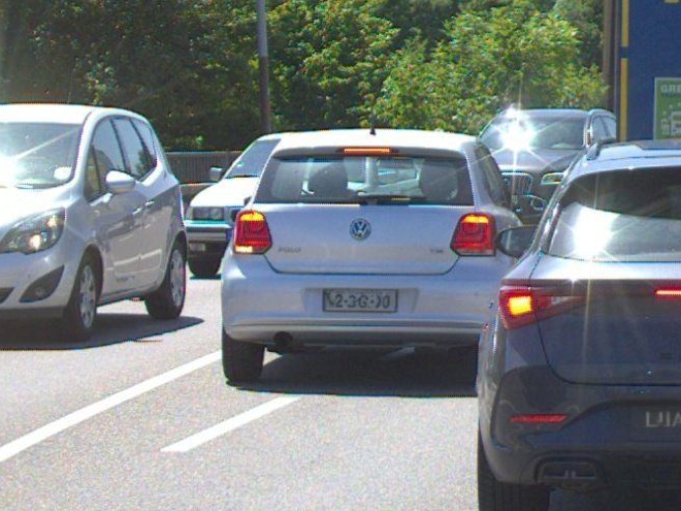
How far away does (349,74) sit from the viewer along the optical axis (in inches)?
2597

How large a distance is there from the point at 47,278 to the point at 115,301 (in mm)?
636

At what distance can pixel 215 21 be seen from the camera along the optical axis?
52652mm

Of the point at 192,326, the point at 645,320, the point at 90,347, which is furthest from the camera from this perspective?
the point at 192,326

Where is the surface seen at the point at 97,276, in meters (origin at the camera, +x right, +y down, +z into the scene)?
(-1.62, 0.14, 23.69)

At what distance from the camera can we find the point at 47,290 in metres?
23.5

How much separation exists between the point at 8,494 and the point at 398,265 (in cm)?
527

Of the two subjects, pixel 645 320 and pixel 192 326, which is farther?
pixel 192 326

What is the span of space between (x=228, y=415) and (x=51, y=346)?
5146 mm

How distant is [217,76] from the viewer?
52722 millimetres

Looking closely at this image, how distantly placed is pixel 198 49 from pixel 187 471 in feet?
121

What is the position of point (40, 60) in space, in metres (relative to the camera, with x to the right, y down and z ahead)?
(-4.40, -2.85, 52.09)

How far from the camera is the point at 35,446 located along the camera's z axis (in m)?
16.5

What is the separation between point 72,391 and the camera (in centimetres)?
1982

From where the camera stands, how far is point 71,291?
77.1 ft

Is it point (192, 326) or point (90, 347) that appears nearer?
point (90, 347)

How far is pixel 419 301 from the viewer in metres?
19.6

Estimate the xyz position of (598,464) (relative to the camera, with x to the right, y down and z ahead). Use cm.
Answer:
(85, 69, 1168)

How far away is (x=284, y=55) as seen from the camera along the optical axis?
57.8 metres

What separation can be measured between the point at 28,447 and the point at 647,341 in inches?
216

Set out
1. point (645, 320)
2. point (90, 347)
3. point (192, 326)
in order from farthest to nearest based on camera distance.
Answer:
point (192, 326) > point (90, 347) > point (645, 320)

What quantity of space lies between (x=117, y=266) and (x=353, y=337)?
4472 mm
